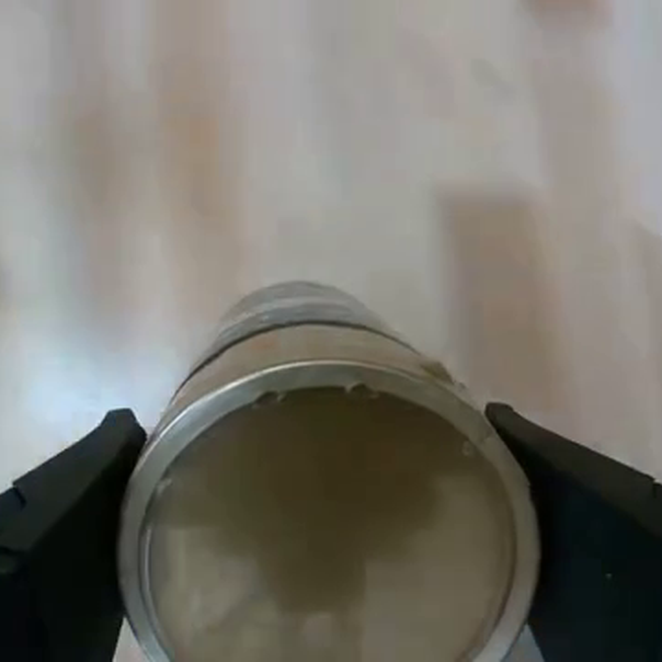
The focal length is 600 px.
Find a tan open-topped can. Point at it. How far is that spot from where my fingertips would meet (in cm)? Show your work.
Where the fingertips would meet: pixel (309, 441), depth ≈ 11.0 cm
Tan open-topped can: pixel (331, 526), depth ≈ 8.3 cm
Forward = object depth - fingertip depth = 8.3 - 11.0 = -2.7 cm
Right of the fingertips ≈ 0.1 cm
Down from the fingertips ≈ 0.7 cm
Distance = √(forward² + right² + down²) = √((-2.7)² + 0.1² + 0.7²) = 2.8 cm
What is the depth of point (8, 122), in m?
0.27
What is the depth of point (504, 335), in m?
0.26
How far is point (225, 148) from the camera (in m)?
0.27
